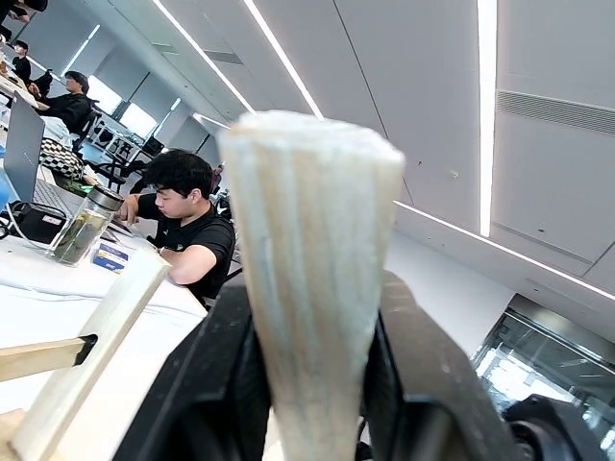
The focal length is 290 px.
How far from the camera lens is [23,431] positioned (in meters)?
0.26

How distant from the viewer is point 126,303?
0.969 feet

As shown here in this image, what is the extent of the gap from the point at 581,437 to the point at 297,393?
17.5cm

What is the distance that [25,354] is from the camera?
0.717 feet

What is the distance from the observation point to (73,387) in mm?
270

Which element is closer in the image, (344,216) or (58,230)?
(344,216)

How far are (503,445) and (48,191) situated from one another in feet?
4.19

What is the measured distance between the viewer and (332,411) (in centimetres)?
7.1

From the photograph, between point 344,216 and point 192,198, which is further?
point 192,198

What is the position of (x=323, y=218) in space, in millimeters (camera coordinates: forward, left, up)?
(56, -2, 6)

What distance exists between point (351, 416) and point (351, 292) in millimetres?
34

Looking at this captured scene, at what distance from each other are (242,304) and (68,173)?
156.3cm

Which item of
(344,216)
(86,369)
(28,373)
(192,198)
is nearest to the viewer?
(344,216)

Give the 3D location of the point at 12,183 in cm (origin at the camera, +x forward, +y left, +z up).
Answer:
(80.1, 84.1, 19.0)

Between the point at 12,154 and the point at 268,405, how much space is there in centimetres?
117.1

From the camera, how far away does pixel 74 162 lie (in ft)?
4.09

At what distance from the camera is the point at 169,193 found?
41.45 inches

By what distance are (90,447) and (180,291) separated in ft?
1.99

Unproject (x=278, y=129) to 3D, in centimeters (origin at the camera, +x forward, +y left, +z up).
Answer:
(5.4, 0.7, 2.3)

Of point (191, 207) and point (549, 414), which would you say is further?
point (191, 207)

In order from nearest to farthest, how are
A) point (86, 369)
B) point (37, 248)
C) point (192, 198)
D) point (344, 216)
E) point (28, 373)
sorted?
point (344, 216), point (28, 373), point (86, 369), point (37, 248), point (192, 198)

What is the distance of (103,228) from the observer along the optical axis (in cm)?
68.6

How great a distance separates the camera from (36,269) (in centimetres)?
56.8
